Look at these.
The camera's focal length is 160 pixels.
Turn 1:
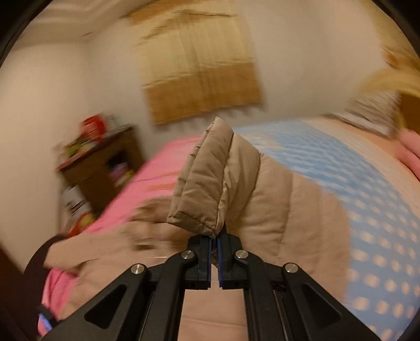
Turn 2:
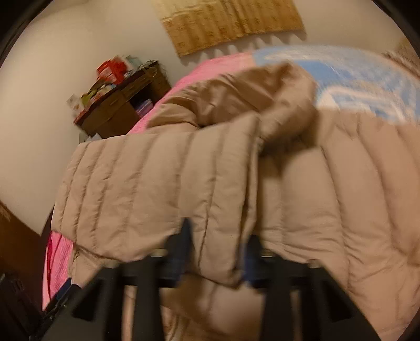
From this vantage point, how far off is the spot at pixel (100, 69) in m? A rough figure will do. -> about 1.2 m
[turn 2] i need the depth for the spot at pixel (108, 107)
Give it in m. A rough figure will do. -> about 1.1 m
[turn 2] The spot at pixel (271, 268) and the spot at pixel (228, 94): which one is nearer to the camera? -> the spot at pixel (271, 268)
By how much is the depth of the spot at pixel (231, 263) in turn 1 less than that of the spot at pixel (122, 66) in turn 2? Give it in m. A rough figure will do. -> 1.3 m
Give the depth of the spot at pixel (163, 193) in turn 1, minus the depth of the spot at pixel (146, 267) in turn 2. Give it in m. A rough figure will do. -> 0.5 m
